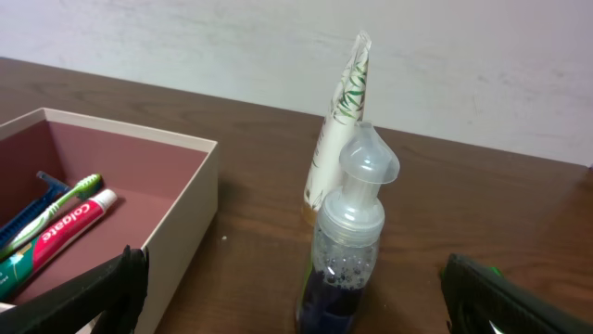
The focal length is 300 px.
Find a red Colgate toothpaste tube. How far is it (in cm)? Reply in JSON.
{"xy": [38, 251], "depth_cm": 25.0}
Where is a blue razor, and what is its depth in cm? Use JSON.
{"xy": [31, 211], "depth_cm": 29.4}
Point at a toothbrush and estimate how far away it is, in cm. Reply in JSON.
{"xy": [87, 186], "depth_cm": 32.4}
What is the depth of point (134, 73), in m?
0.591
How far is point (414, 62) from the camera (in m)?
0.489
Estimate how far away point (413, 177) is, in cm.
46.7
